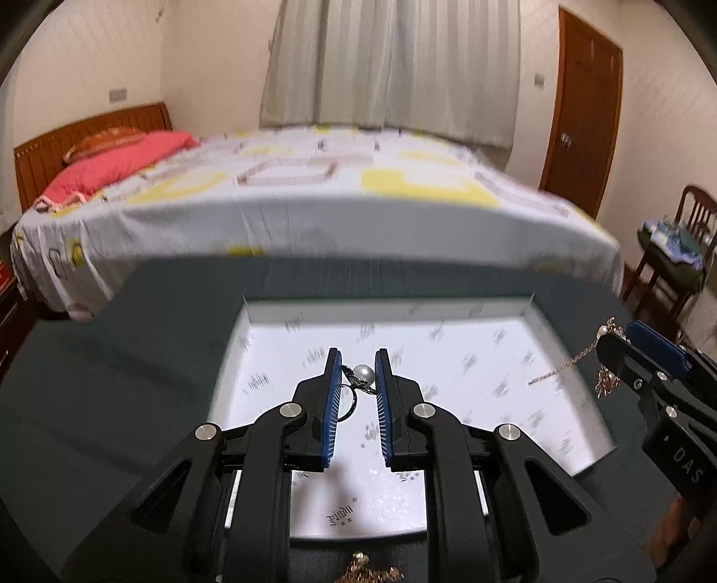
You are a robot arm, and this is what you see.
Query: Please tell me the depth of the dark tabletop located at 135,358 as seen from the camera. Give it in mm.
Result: Close to 214 millimetres.
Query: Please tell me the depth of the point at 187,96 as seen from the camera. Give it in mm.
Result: Close to 1329 millimetres.
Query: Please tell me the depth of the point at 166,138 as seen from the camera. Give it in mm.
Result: Close to 983 millimetres.
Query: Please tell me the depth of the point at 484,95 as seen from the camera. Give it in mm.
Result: Close to 1304 millimetres.
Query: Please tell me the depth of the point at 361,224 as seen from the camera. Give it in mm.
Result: Close to 427 millimetres.
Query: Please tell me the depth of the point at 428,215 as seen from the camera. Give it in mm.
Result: Close to 420 millimetres.
